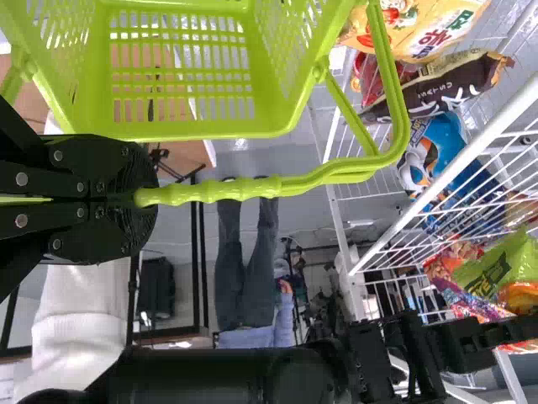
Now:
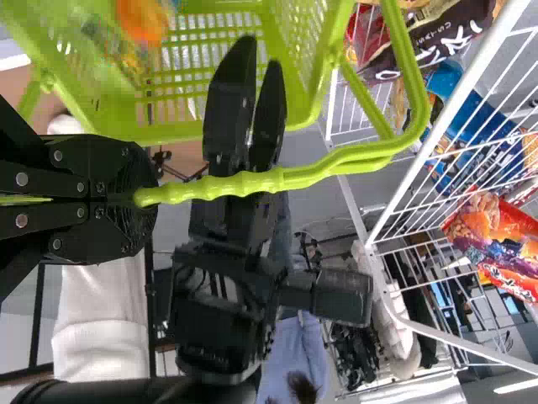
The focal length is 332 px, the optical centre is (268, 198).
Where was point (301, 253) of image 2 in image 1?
[285, 258]
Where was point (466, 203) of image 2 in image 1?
[447, 247]
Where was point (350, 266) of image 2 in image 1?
[332, 279]
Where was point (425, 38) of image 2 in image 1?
[427, 93]
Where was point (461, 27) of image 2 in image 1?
[461, 89]
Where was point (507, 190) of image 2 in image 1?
[487, 239]
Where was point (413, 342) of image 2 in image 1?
hidden
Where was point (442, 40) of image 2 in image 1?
[442, 98]
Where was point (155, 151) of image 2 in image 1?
[152, 148]
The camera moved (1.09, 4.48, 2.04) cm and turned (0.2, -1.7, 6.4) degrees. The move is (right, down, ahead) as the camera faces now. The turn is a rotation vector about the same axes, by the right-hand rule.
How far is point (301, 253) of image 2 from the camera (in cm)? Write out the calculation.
Match in image 1: (285, 258)
Lens distortion: small
Without the rotation = (285, 258) rotated by (-0.2, 1.7, -6.4) degrees = (302, 257)
Shift in y = 257 - 253 = 4 px, too small to triangulate
Estimated depth ≈ 324.9 cm
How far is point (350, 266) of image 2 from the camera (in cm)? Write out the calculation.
Match in image 1: (332, 279)
Lens distortion: small
Without the rotation = (332, 279) rotated by (-0.2, 1.7, -6.4) degrees = (351, 273)
Shift in y = 273 - 266 = 7 px, too small to triangulate
Estimated depth ≈ 311.7 cm
